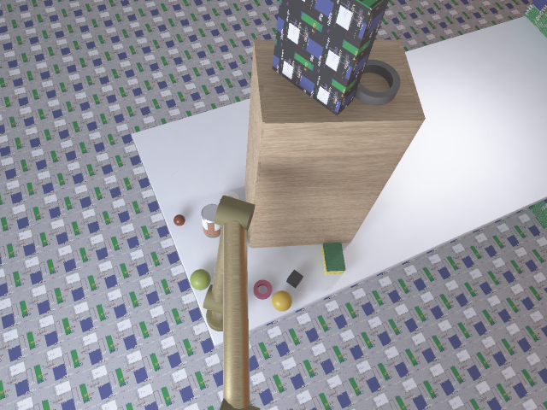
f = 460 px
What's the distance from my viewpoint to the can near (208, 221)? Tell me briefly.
Somewhere near 138 cm.
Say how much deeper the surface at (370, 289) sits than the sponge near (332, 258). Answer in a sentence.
It's 78 cm deeper.
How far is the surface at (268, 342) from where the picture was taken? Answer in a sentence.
The depth is 207 cm.
